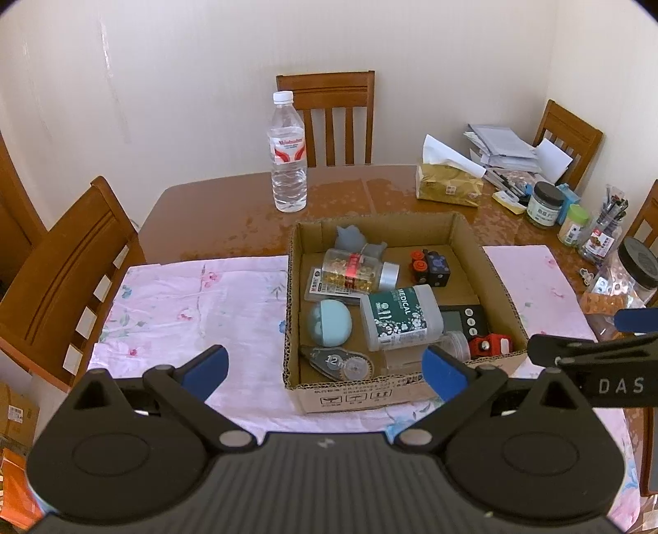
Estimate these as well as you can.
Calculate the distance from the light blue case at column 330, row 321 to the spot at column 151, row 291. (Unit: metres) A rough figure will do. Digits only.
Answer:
0.30
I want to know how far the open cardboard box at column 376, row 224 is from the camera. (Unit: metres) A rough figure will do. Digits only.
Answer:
0.44
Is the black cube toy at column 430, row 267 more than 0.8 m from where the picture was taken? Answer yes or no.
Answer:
No.
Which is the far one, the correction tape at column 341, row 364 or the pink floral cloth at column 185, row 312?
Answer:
pink floral cloth
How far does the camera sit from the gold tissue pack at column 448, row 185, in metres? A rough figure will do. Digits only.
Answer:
0.54
